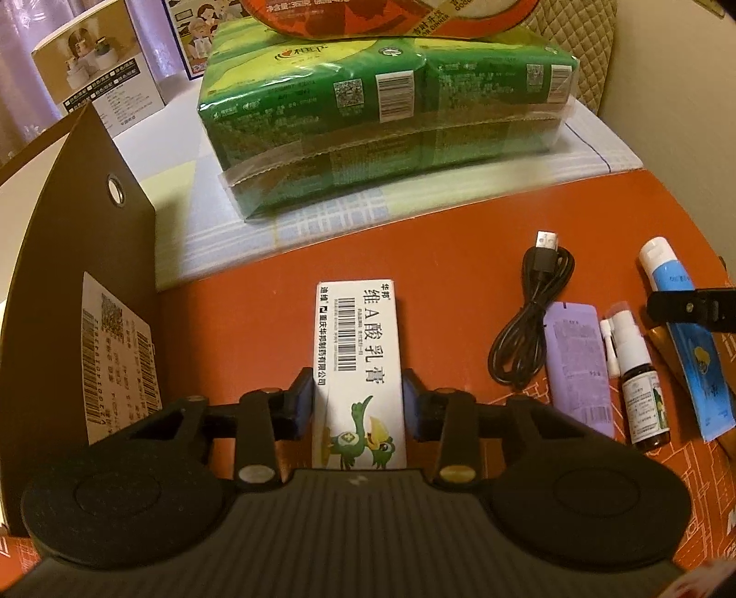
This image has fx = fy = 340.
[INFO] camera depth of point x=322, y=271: 8in
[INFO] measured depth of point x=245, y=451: 3in
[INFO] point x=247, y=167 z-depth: 8in
